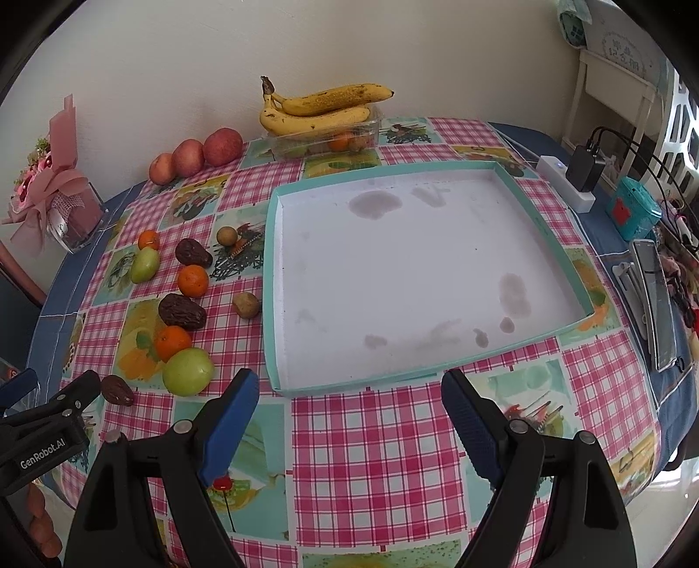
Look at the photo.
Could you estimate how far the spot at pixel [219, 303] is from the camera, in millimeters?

254 mm

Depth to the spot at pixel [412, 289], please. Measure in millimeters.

233 mm

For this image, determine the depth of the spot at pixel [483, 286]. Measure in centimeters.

22.7 cm

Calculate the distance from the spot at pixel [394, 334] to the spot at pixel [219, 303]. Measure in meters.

0.176 m

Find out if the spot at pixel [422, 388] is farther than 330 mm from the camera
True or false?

false

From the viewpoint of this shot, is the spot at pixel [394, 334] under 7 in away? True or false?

false

